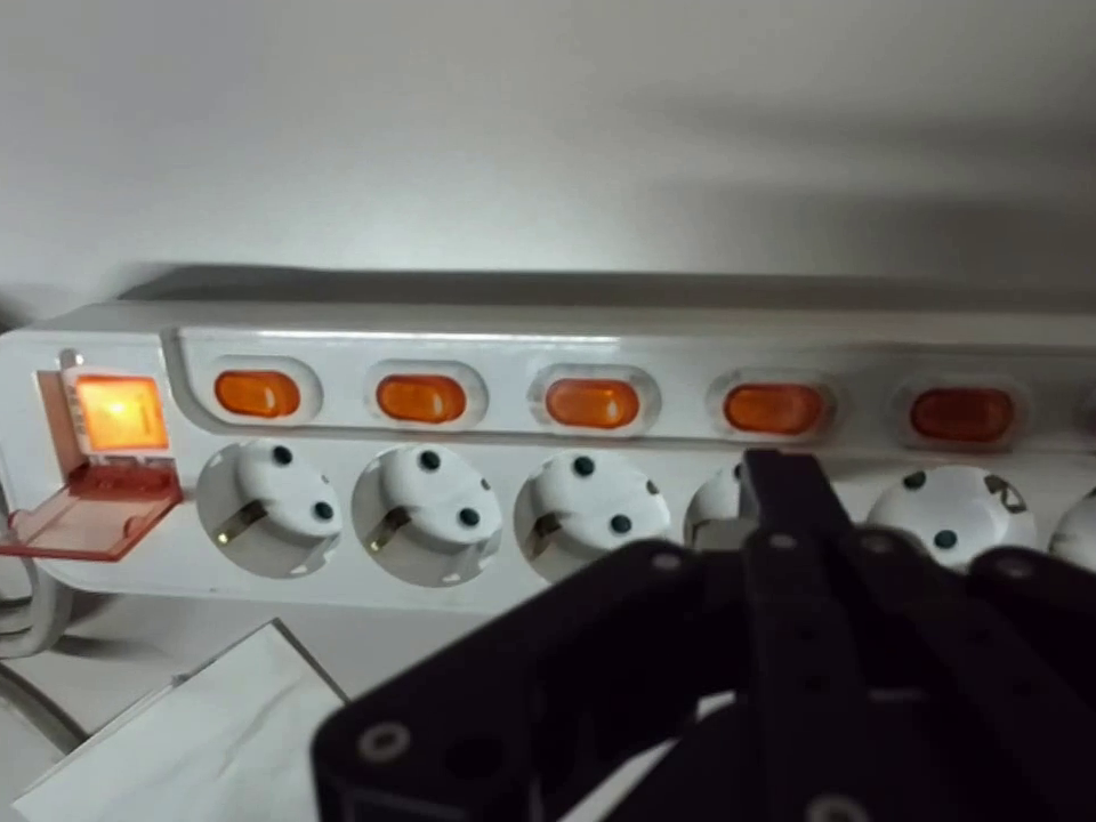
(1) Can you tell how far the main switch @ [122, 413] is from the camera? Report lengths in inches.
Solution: 8.4 in
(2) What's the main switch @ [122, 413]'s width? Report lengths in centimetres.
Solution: 2.1 cm
